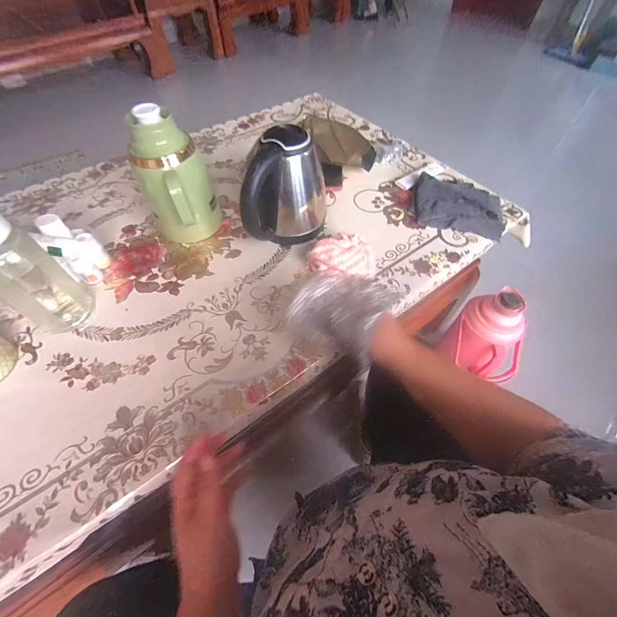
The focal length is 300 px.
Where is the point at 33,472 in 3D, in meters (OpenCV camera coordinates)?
(-0.361, 0.215, 0.394)

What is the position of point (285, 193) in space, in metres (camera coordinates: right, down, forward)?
(-0.043, -0.215, 0.561)

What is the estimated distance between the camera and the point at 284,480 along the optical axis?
758 mm

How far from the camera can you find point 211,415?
0.433 meters

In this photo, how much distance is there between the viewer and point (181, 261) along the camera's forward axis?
1.956 feet

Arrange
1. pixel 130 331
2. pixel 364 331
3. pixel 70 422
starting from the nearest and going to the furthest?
pixel 364 331
pixel 70 422
pixel 130 331

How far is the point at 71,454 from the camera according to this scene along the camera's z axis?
1.326 ft

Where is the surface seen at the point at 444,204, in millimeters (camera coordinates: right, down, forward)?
(303, -232, 669)

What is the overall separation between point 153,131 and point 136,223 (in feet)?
0.777

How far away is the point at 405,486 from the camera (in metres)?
0.278

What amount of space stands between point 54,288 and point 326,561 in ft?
1.757

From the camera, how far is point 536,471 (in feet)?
0.898

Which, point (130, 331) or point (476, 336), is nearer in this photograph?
point (130, 331)

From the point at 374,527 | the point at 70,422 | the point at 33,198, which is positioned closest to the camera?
the point at 374,527

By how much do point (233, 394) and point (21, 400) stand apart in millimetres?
311

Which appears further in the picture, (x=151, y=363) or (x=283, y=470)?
(x=283, y=470)

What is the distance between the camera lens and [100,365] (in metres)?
0.476

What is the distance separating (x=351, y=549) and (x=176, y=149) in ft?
1.997

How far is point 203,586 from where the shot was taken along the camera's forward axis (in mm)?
281

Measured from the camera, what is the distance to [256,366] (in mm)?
477

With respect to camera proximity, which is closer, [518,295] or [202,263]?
[202,263]

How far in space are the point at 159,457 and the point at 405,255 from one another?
0.546 m

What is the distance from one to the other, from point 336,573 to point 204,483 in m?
0.156
